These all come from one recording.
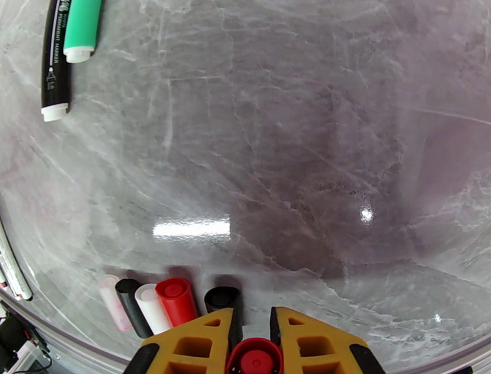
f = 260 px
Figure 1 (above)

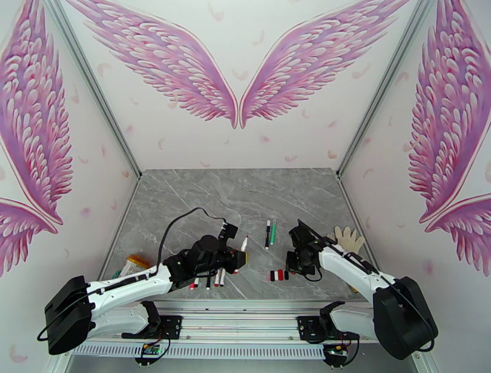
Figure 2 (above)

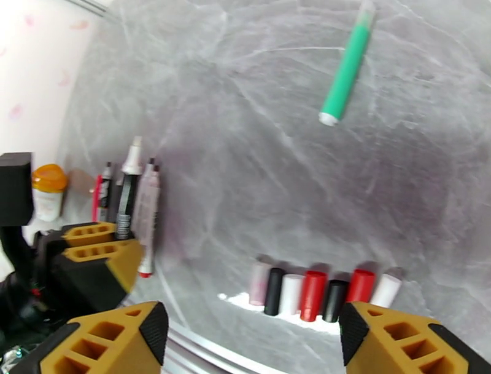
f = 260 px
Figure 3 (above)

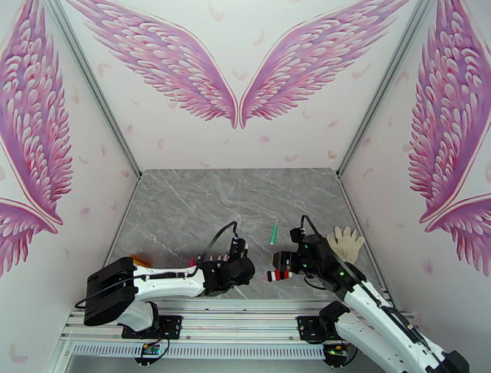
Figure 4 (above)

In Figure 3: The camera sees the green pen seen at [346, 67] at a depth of 18.1 centimeters.
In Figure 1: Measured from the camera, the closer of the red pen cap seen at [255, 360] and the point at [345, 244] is the red pen cap seen at [255, 360].
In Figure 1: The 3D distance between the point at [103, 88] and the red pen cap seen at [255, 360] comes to 11.9 centimeters.
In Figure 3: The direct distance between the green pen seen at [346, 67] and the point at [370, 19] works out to 6.9 centimeters.
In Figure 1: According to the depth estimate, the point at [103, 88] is 9.3 centimeters from the camera.
